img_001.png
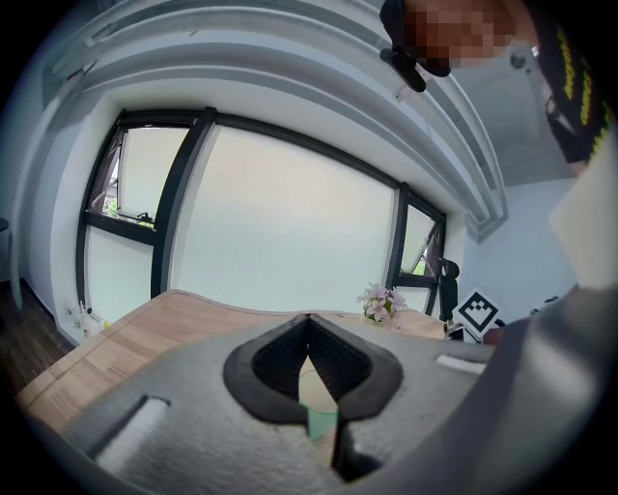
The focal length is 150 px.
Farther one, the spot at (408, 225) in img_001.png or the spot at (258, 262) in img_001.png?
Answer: The spot at (408, 225) in img_001.png
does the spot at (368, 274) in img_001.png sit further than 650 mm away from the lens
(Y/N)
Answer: Y
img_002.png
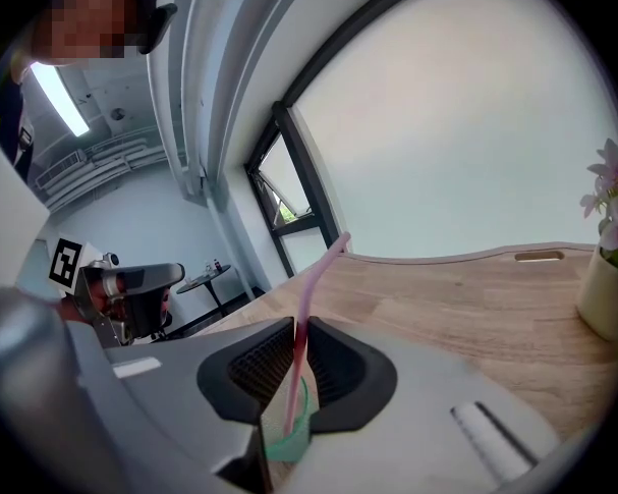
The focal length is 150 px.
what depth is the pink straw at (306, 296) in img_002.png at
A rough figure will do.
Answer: 102 mm
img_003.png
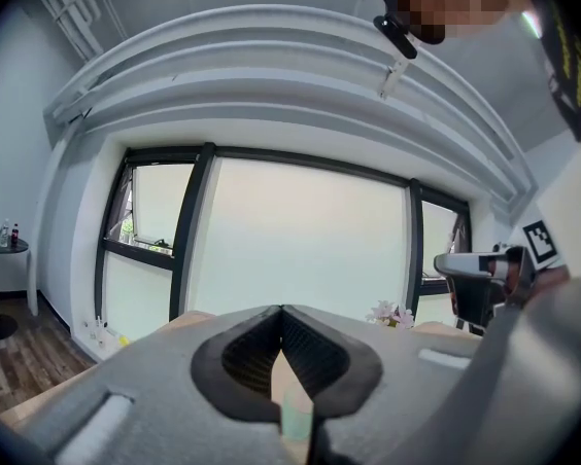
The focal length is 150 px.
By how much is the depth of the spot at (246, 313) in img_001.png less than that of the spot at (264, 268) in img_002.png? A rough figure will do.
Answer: 1232 mm
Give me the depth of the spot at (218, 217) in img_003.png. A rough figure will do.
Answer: 1014 mm
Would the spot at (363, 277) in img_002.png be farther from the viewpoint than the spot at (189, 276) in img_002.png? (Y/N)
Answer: N
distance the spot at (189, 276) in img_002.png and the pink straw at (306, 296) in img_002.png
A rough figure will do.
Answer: 2671 mm
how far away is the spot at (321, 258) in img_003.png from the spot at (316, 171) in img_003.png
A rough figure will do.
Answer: 647 mm
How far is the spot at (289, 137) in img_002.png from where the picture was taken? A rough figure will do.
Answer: 889 mm
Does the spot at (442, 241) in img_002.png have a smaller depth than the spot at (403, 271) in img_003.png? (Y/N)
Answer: Y
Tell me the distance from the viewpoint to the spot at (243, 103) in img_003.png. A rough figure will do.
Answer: 783 mm
